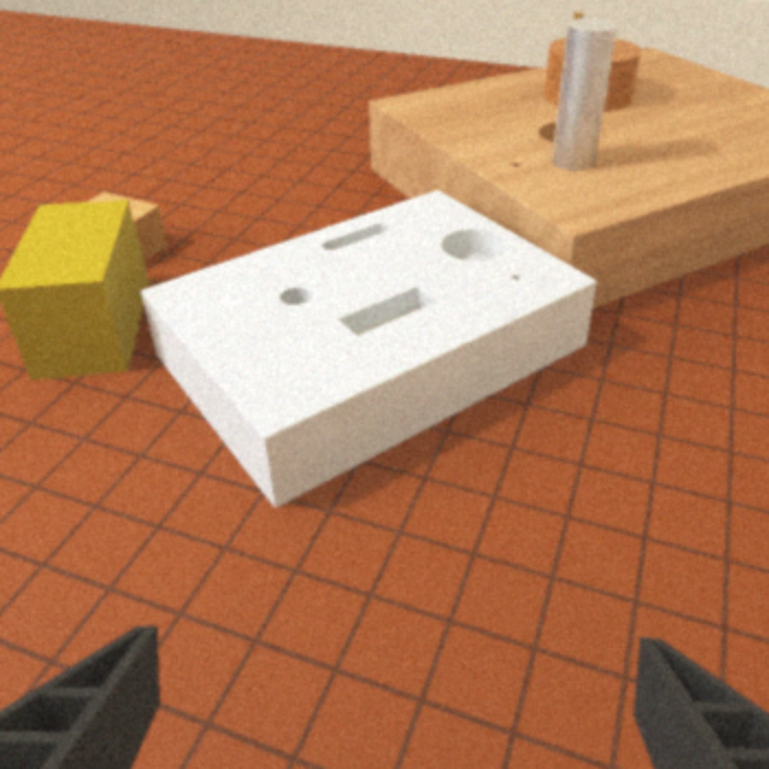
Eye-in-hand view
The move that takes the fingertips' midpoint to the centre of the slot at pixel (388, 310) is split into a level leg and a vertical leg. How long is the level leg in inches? 6.2
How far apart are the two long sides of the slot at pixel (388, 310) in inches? 0.5
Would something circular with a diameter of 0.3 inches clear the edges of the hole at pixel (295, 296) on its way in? yes
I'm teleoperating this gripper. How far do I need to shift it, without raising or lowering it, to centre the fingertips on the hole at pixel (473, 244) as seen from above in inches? 8.2
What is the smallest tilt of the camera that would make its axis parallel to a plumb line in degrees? 50
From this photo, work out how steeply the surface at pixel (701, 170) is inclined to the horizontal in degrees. 0
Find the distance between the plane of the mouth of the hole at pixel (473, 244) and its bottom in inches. 0.5
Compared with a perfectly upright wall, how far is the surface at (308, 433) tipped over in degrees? 0
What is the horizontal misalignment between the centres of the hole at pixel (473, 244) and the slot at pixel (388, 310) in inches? 2.3
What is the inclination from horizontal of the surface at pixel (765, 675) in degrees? 0
